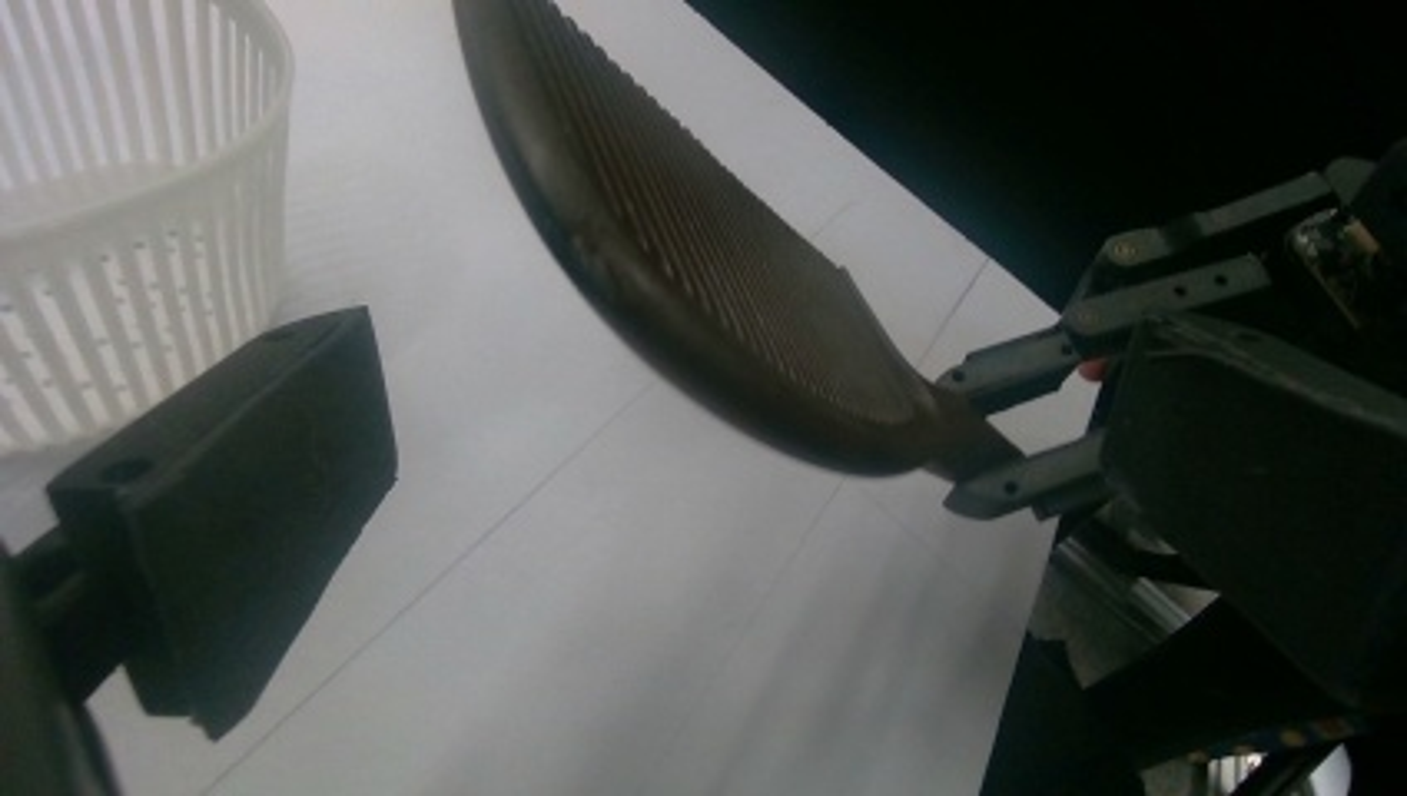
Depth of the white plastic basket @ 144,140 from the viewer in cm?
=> approximately 24.1cm
